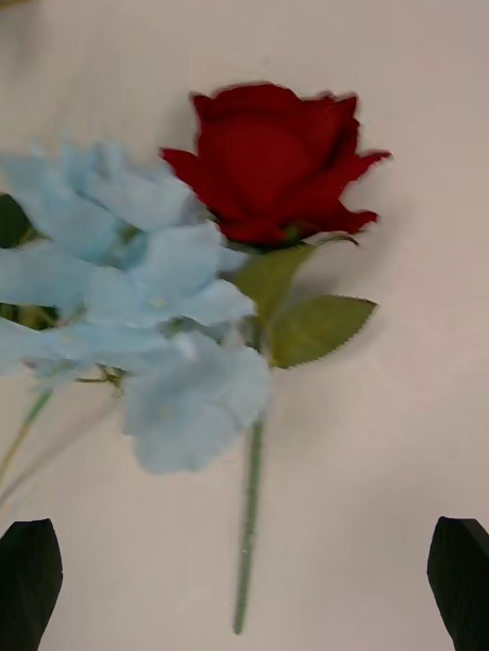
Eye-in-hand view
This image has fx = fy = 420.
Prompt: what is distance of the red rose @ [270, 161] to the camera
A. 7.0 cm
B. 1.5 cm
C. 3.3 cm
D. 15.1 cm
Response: D

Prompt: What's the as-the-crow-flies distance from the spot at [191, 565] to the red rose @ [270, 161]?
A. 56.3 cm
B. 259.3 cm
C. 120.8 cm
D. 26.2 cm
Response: D

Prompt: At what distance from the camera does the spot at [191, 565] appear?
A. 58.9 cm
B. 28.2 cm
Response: B

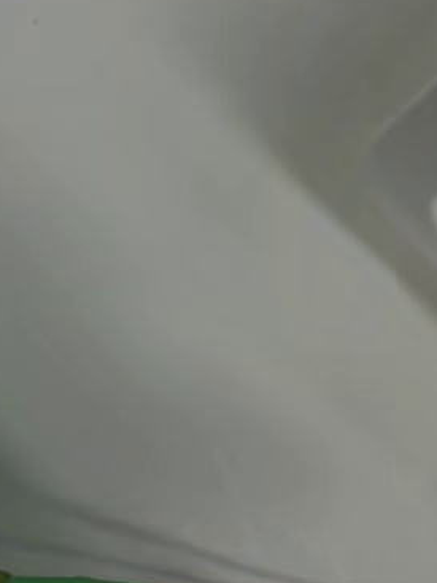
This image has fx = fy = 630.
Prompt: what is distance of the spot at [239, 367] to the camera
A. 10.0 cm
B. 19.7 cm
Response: B

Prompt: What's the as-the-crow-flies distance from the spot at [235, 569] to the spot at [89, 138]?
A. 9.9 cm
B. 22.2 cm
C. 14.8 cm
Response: C

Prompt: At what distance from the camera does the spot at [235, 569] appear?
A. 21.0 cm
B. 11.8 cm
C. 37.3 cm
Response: A

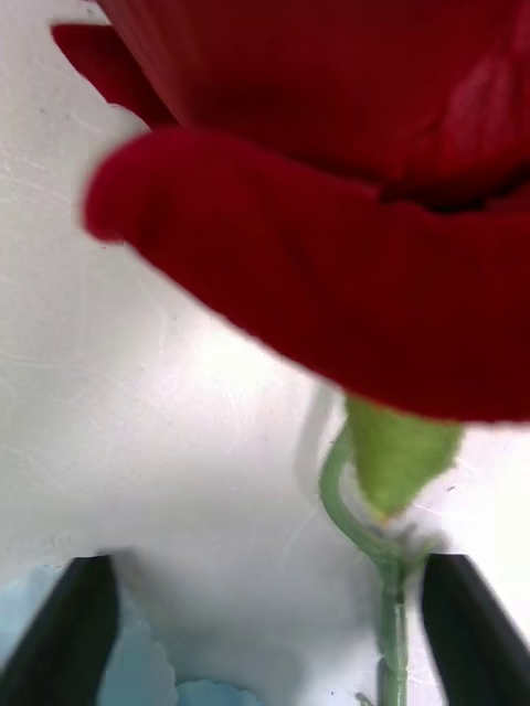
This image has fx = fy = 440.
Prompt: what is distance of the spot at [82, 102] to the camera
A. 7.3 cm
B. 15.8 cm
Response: A

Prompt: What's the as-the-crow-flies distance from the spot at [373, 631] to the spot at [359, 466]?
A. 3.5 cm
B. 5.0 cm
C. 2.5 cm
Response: B

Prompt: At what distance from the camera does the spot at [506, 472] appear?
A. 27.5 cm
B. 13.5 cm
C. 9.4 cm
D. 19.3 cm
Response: C

